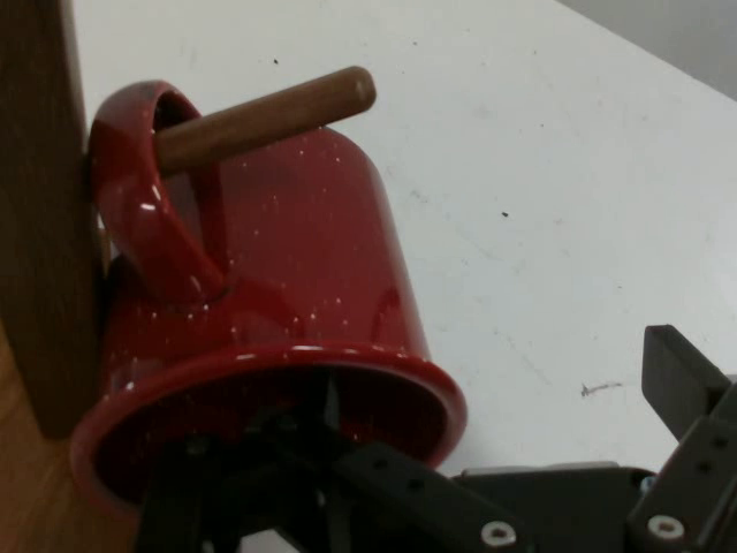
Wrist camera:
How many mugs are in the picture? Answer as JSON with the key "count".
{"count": 1}
Is the point at 510,369 nearer the camera than the point at 304,311, or is it the reverse?
the point at 304,311
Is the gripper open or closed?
It is open.
Could you estimate how far the point at 651,95 is from the camera? No need to be exact.
17 inches
Of the two, the point at 600,368 and the red mug @ 287,300, which is closest to the camera?
the red mug @ 287,300
Would the point at 93,149 be farther from the viewpoint than the point at 531,340? True or false?
false
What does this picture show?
A red speckled mug hangs by its handle on a wooden peg sticking out from a dark wooden post, with black gripper parts in front of it and a white surface behind.
